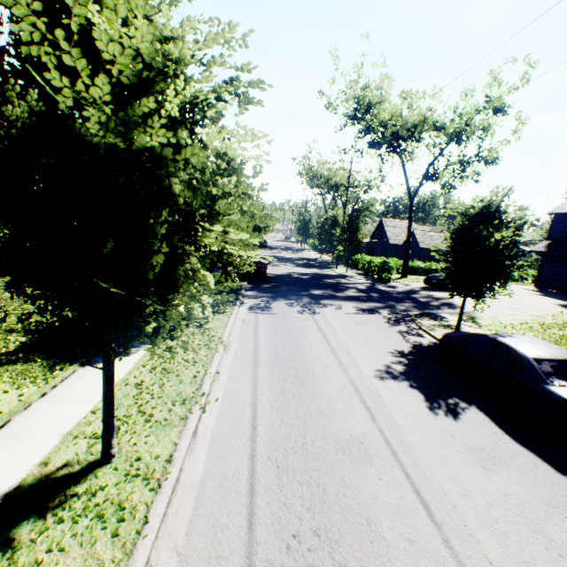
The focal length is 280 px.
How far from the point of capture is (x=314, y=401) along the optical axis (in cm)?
686

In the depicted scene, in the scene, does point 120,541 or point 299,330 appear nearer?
point 120,541

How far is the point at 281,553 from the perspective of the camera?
3590 millimetres

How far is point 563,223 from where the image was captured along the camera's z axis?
996 inches

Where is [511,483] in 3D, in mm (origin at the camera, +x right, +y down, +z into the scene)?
(4055, 3551, 5039)

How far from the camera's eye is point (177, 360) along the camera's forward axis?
7.86 m

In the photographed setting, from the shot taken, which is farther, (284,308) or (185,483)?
(284,308)

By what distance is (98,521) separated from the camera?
3605 millimetres

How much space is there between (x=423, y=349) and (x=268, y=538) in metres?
9.19

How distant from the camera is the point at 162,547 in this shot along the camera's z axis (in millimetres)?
3533

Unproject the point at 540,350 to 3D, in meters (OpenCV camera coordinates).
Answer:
(6.61, 1.72, 7.28)

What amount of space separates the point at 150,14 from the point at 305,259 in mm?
37938

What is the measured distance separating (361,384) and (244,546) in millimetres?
5068

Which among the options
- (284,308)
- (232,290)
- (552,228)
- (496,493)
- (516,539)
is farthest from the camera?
(552,228)

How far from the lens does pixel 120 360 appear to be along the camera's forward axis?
275 cm

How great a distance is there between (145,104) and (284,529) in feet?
17.1

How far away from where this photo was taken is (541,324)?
50.5 feet

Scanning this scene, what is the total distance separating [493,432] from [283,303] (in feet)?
34.8

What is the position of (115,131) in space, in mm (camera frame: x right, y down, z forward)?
(-1438, -1301, 2428)

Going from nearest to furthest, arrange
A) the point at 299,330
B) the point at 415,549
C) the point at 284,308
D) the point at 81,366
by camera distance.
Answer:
the point at 415,549 → the point at 81,366 → the point at 299,330 → the point at 284,308

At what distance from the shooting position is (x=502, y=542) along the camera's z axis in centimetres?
400

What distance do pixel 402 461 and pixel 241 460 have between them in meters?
2.99

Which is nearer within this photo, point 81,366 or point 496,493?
point 496,493
